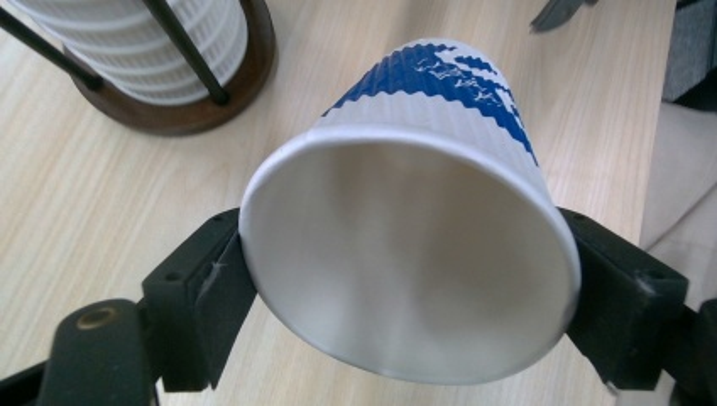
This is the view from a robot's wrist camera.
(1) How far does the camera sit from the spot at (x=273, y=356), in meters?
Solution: I'd estimate 0.183m.
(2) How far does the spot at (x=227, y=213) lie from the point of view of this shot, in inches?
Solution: 3.5in.
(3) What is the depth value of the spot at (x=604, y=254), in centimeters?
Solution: Looks like 6.9cm.
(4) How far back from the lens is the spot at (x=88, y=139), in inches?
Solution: Its depth is about 7.6in.
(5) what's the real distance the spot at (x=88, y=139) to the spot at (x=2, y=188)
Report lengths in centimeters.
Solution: 4.6cm or so.
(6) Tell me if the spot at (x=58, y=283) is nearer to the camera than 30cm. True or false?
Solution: True.
